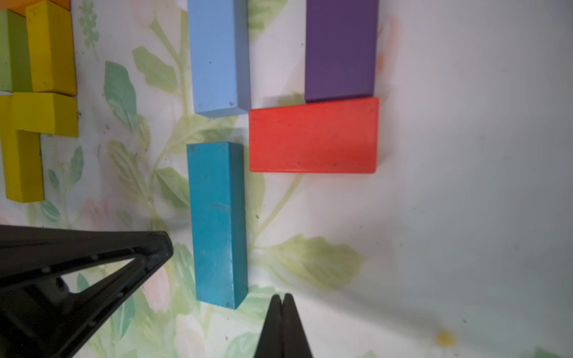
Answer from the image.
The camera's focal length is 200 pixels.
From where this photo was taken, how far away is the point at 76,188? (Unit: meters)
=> Approximately 0.178 m.
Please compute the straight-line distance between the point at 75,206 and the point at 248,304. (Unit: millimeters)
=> Approximately 182 mm.
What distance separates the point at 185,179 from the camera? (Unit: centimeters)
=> Approximately 13.6 cm.
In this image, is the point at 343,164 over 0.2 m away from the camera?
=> No.
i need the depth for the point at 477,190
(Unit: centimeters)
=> Approximately 8.4 cm.
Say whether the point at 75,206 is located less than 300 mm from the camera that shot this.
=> Yes.
